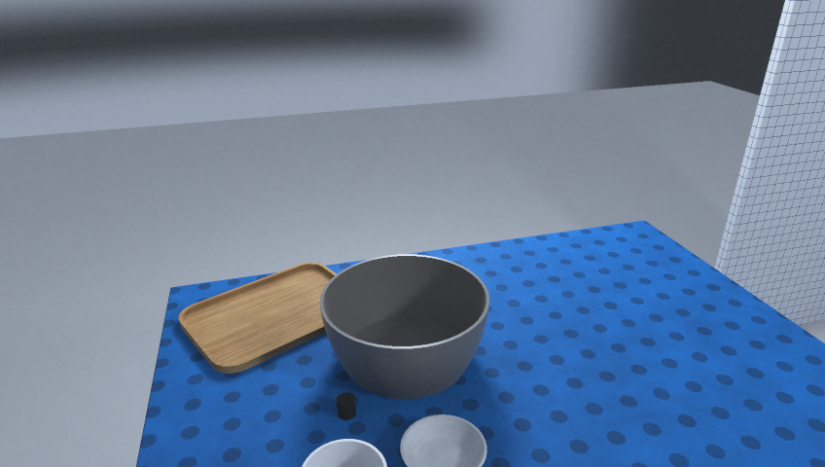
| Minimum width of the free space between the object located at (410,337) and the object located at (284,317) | 1 in |
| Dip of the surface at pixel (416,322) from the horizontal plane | 1° |
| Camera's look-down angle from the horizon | 27° |
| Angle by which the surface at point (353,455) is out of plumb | 7° |
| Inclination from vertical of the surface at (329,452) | 7° |
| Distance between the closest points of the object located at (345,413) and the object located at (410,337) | 1 in |
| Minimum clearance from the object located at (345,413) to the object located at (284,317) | 6 in |
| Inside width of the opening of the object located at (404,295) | 9 in |
